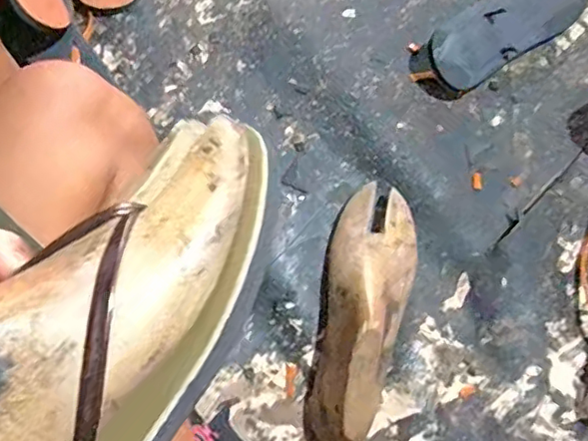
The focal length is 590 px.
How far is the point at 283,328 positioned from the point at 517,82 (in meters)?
0.366

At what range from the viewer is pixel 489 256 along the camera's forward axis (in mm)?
593

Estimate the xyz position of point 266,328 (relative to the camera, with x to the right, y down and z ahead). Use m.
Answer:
(-0.027, 0.104, 0.566)

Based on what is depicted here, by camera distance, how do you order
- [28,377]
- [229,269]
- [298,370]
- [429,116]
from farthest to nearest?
[429,116] > [298,370] > [229,269] > [28,377]

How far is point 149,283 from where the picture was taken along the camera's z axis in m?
0.197

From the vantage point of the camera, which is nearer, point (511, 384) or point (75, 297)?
point (75, 297)

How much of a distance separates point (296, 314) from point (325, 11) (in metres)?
0.333

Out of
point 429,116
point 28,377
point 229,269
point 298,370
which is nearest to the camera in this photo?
point 28,377

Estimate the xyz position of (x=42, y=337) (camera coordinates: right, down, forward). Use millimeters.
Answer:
(-79, 37, 181)

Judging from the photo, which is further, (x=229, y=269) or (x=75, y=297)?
(x=229, y=269)

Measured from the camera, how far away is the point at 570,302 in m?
0.584

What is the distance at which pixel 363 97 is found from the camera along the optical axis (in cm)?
63.1

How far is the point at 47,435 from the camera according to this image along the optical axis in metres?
0.180

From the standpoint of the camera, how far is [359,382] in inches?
19.19

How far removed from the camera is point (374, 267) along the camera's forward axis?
53.6cm

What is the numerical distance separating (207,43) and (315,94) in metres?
0.130

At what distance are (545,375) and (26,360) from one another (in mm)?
505

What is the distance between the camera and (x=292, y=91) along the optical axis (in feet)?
2.061

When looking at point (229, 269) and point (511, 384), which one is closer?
point (229, 269)

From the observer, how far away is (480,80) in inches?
25.24

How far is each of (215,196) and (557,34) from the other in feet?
1.940

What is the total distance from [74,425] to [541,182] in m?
0.554

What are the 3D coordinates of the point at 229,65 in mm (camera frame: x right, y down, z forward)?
(-70, -166, 631)
